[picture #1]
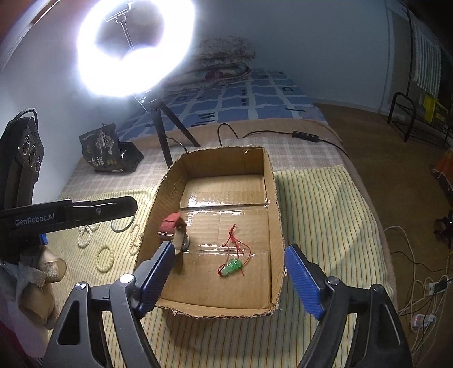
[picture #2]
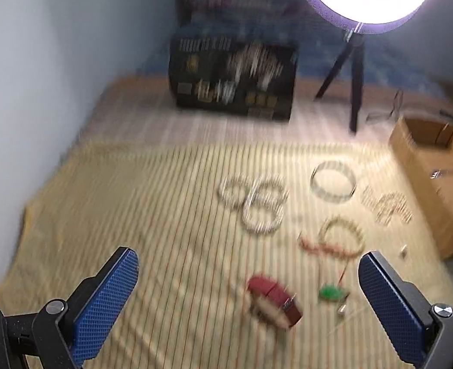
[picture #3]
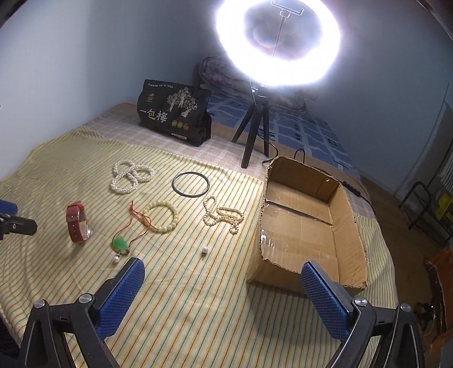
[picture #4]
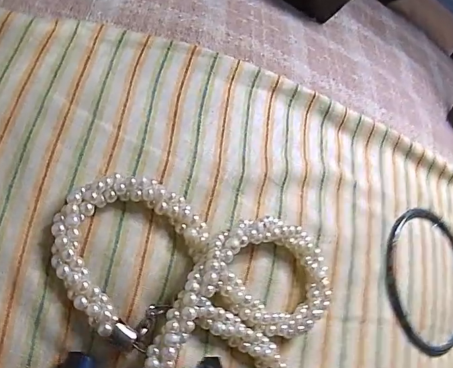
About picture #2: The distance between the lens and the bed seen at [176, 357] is 9.3 inches.
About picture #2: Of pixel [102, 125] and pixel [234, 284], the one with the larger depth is pixel [102, 125].
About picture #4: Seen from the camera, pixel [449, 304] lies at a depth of 7.3 inches.
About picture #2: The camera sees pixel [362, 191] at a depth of 14.6 inches.
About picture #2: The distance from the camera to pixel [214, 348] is 9.6 inches.
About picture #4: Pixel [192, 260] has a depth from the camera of 5.2 inches.
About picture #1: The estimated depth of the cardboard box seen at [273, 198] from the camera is 9.3 inches.
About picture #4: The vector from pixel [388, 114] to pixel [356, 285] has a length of 4.4 inches.
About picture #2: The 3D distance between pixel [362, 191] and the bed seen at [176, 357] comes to 13.4 inches.
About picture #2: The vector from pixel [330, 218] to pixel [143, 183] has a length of 10.7 inches.
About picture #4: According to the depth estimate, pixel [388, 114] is 8.9 inches from the camera.
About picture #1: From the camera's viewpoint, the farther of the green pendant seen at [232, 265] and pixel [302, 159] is pixel [302, 159].
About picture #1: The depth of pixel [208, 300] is 7.9 inches.
